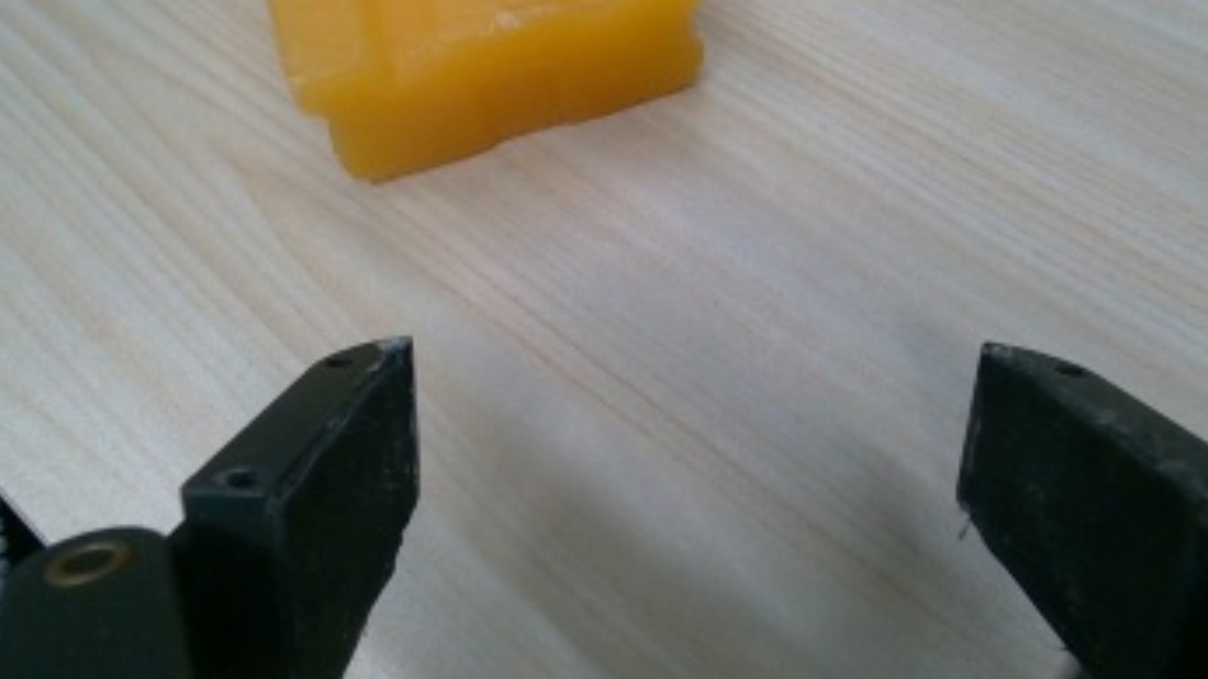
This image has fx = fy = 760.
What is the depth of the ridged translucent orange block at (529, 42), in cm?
12.7
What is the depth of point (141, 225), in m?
0.15
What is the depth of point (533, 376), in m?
0.13
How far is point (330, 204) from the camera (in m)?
0.14
